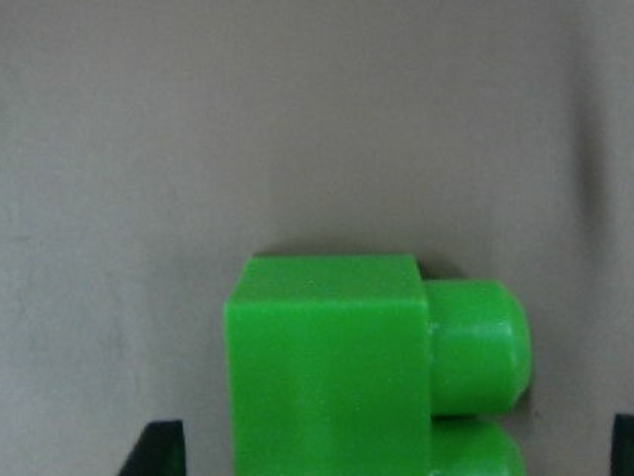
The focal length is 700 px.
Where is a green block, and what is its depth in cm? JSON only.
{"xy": [350, 351], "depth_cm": 13.0}
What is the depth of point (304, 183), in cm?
15.6
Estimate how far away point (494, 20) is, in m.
0.149
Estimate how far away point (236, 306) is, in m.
0.129
